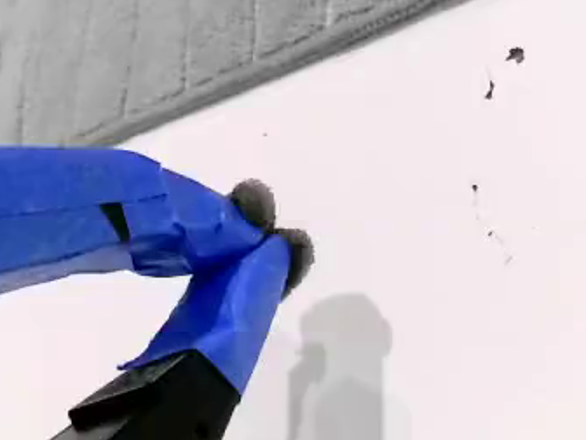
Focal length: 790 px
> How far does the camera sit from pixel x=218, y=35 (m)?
0.214 m, roughly.
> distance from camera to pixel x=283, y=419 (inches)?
It's roughly 6.5 in from the lens.
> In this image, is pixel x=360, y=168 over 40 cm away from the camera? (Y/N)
N
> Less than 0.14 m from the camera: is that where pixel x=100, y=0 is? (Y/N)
N
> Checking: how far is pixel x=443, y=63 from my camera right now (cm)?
Estimated at 16.3 cm.
